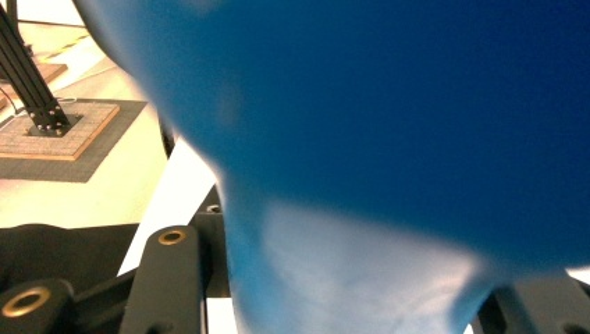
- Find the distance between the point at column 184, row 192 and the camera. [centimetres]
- 24.8cm
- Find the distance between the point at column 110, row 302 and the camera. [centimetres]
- 6.6cm
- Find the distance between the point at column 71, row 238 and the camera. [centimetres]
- 33.1cm
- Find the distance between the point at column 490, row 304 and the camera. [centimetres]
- 6.4cm
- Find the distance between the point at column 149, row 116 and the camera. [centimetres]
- 152.9cm
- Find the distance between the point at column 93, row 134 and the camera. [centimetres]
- 138.4cm
